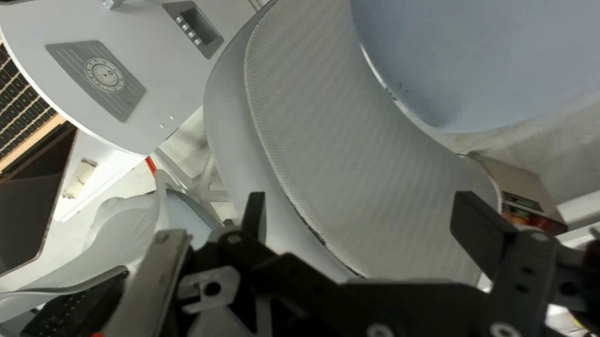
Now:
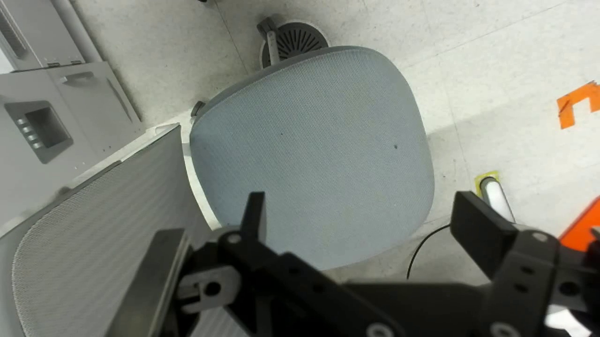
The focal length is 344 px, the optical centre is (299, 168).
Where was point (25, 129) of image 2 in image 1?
[184, 26]
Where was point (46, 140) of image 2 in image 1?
[202, 37]
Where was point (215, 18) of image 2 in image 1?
out of view
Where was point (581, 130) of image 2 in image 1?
out of view
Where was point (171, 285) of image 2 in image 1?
on the gripper
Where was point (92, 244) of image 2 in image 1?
[303, 62]
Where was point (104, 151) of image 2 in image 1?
hidden
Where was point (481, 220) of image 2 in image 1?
on the gripper
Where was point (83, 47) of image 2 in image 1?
out of view
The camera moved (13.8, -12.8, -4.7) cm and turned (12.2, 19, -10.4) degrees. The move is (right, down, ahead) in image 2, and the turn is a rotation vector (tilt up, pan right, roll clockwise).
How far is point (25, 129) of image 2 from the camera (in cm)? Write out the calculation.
Same point in image 1: (184, 26)
Lens distortion: small
Without the rotation = (184, 26) rotated by (-12.2, -19, 10.4) degrees = (77, 59)
Shift in y = 59 - 129 = -70 px
Pixels from centre = 59 - 168 = -109 px
Depth = (focal length × move down - pixels from centre × move ahead) / shift = (344 × (-12.8) - (-109) × (-4.7)) / (-70) = (-4403.2 - 512.3) / (-70) = -4915.5 / (-70) = 70.2 cm
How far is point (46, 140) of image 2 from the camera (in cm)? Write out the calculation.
Same point in image 1: (202, 37)
Lens distortion: small
Without the rotation = (202, 37) rotated by (-12.2, -19, 10.4) degrees = (96, 76)
Shift in y = 76 - 140 = -64 px
Pixels from centre = 76 - 168 = -92 px
Depth = (focal length × move down - pixels from centre × move ahead) / shift = (344 × (-12.8) - (-92) × (-4.7)) / (-64) = (-4403.2 - 432.4) / (-64) = -4835.6 / (-64) = 75.6 cm
